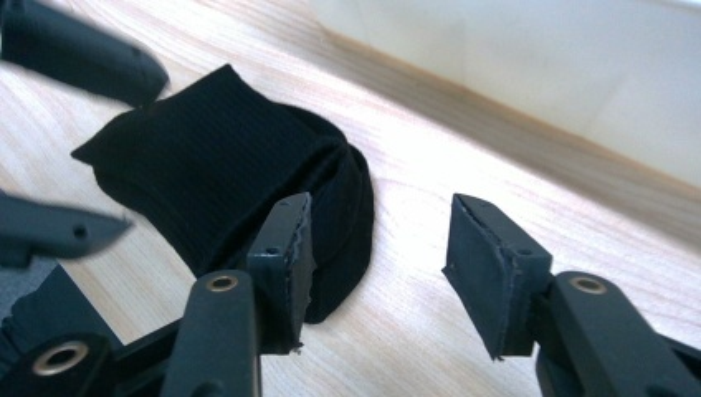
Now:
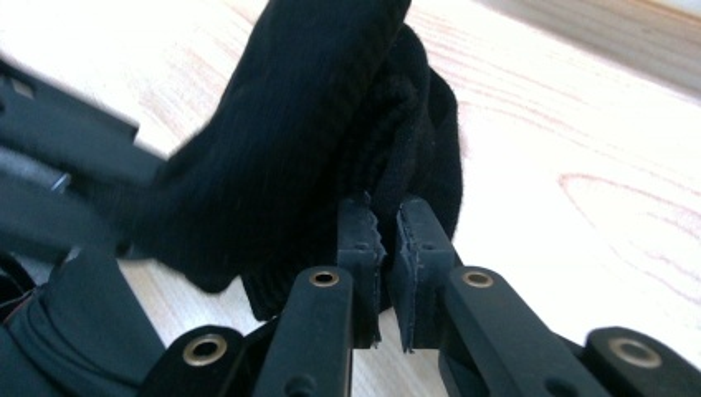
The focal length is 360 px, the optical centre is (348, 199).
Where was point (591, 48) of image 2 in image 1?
[388, 97]
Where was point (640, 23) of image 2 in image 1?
[415, 81]
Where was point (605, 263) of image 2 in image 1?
[391, 232]
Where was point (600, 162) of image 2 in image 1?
[391, 170]
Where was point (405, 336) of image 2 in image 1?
on the gripper
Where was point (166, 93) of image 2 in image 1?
hidden
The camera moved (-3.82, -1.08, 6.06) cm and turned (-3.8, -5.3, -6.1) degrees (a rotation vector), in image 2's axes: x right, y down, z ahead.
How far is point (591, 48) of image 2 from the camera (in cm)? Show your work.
Match in image 1: (388, 97)
Lens distortion: small
Corrected for the turn = (388, 97) rotated by (3.8, 5.3, 6.1) degrees = (436, 76)
Disparity in x = 436 − 591 = -155 px
Pixels from centre = 436 − 348 = 88 px
Depth = (focal length × move right − pixels from centre × move ahead) ÷ disparity = (360 × (-3.82) − 88 × 6.06) ÷ (-155) = (-1375.2 − 533.28) ÷ (-155) = -1908.48 ÷ (-155) = 12.3 cm
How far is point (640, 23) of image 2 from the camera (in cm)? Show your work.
Match in image 1: (415, 81)
Lens distortion: small
Corrected for the turn = (415, 81) rotated by (3.8, 5.3, 6.1) degrees = (466, 61)
Disparity in x = 466 − 640 = -174 px
Pixels from centre = 466 − 348 = 118 px
Depth = (focal length × move right − pixels from centre × move ahead) ÷ disparity = (360 × (-3.82) − 118 × 6.06) ÷ (-174) = (-1375.2 − 715.08) ÷ (-174) = -2090.28 ÷ (-174) = 12.0 cm
